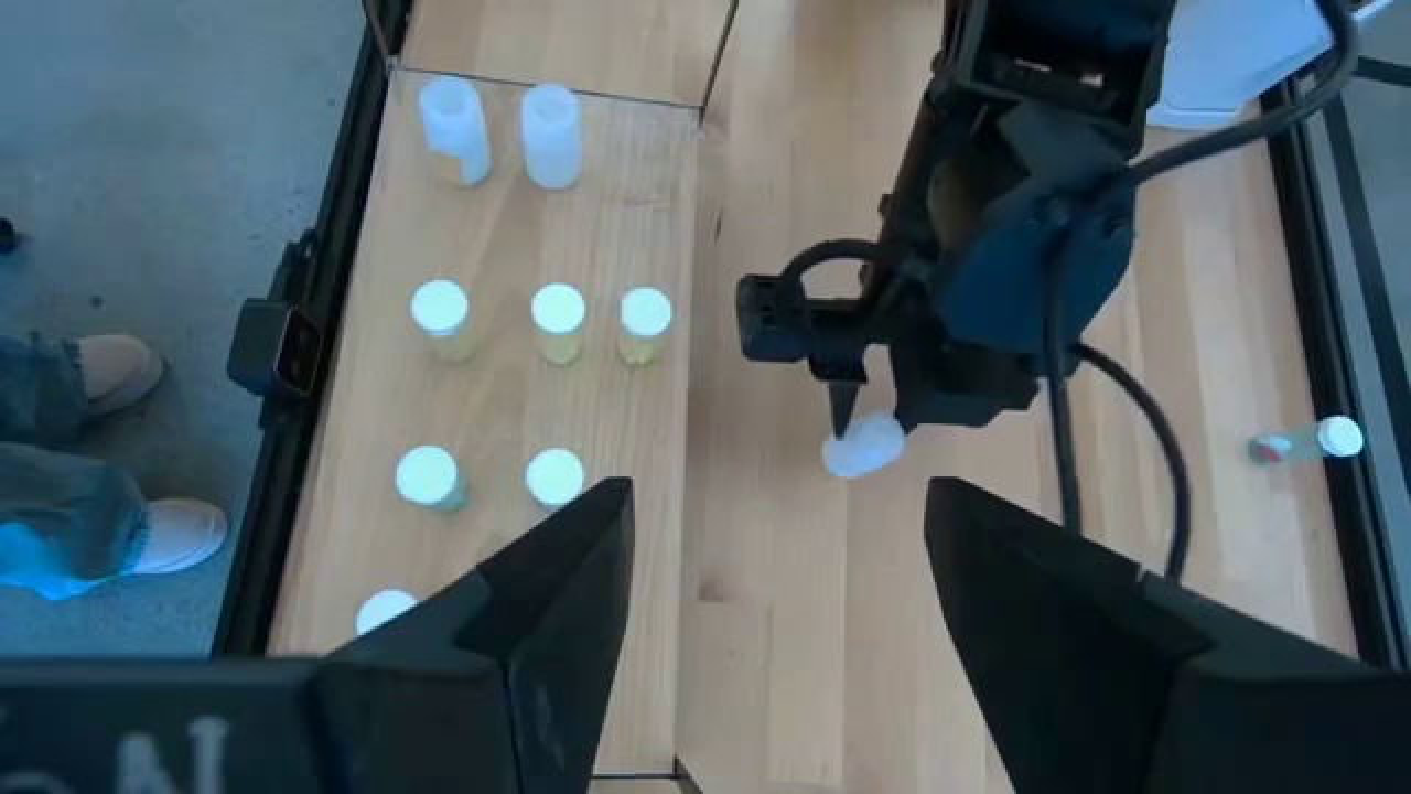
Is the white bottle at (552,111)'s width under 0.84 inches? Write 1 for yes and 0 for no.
0
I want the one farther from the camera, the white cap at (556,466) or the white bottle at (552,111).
The white bottle.
